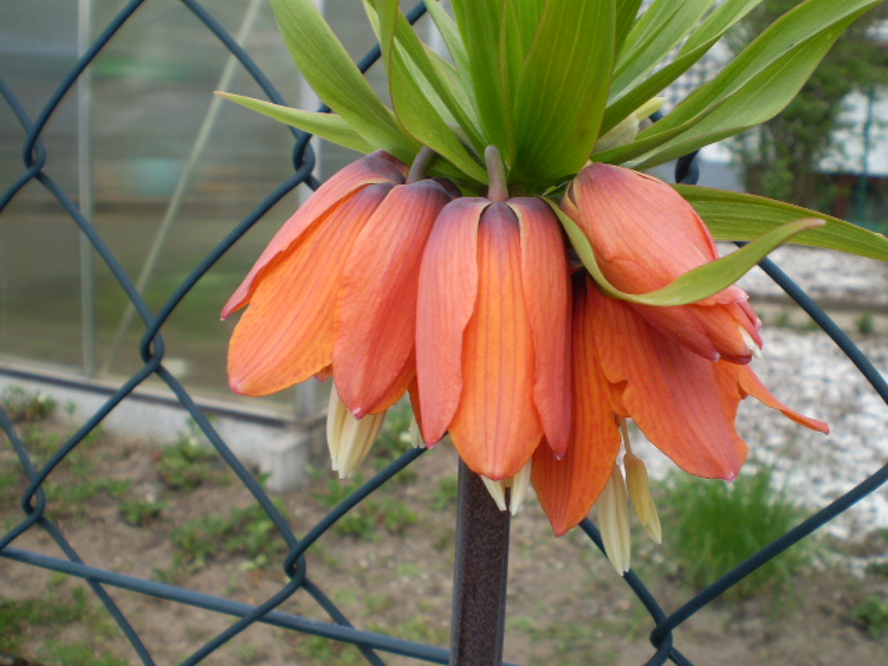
Edge to edge, the drooping flower bell at x=494, y=332 spans 3 cm.
Relative to the camera, the orange bell-shaped flower at x=644, y=397 sits at a depth of 29 cm.
The overall length of the orange flower cluster at x=505, y=328 works out to 13 cm.
